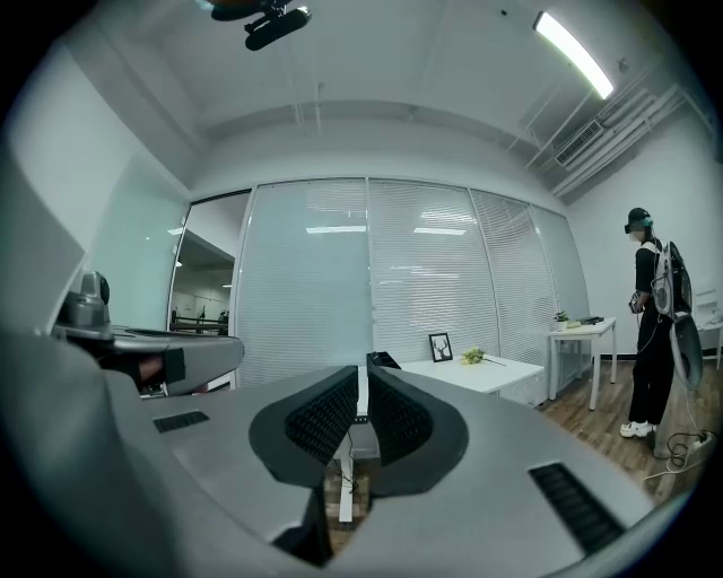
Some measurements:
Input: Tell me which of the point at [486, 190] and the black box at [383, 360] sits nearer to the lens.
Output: the black box at [383, 360]
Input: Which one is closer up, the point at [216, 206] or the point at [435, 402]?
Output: the point at [435, 402]
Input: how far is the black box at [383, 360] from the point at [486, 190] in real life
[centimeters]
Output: 206 centimetres
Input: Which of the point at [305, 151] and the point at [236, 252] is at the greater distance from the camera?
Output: the point at [305, 151]
